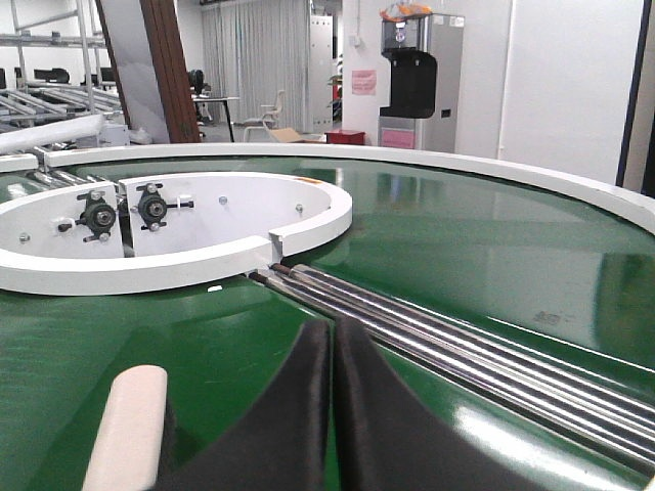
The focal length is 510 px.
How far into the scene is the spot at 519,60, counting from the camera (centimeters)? Approximately 346.2 centimeters
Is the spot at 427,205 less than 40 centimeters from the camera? Nope
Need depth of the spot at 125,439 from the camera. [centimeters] Approximately 24.7 centimeters
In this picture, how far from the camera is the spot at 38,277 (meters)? Approximately 0.606 meters
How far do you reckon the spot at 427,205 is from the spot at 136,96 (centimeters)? Approximately 166.9 centimeters
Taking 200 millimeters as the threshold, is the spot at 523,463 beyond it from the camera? Yep
